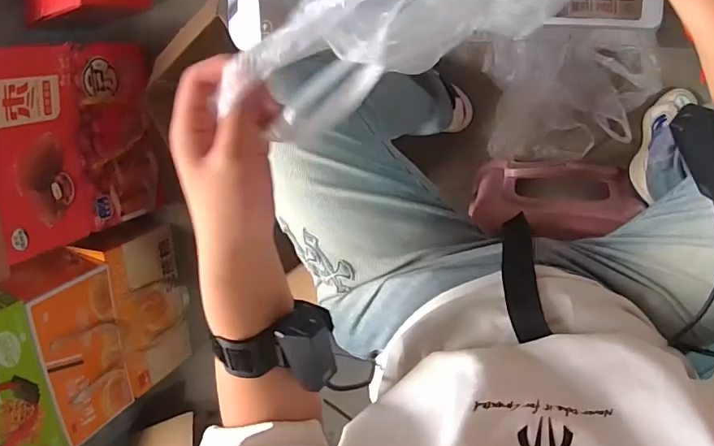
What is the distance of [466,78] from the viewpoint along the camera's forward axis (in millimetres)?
873

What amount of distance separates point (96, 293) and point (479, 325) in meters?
0.90

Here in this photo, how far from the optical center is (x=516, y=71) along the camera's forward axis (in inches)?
28.64

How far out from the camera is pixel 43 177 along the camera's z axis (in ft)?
2.86

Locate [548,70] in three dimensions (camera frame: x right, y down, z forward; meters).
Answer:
(0.298, -0.239, 0.717)

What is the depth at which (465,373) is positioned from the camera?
334mm

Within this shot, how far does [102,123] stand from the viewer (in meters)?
1.01

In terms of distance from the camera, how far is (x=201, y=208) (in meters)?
0.31

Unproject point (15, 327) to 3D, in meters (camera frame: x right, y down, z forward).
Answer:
(-0.660, 0.201, 0.782)

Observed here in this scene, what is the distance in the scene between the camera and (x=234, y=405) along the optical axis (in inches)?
15.44

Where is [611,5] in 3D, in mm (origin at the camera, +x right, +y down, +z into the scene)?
(216, -187, 358)

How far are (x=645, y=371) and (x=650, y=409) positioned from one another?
4.0cm

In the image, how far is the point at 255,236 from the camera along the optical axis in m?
0.33

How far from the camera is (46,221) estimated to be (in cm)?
87.8
